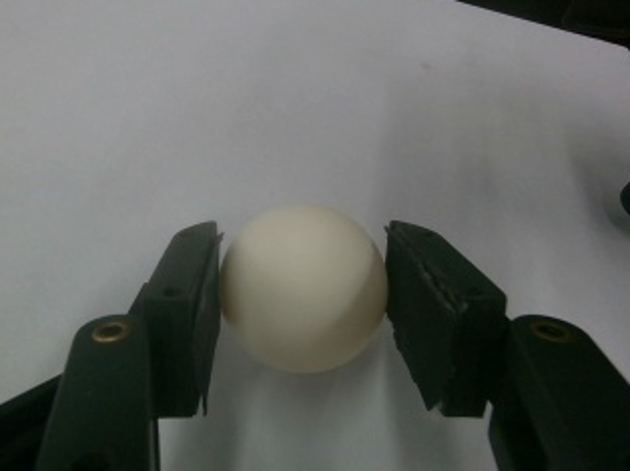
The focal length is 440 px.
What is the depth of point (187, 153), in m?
0.160
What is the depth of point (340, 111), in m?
0.187
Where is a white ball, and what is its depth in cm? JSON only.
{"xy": [301, 287], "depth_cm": 7.9}
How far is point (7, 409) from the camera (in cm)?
6.1
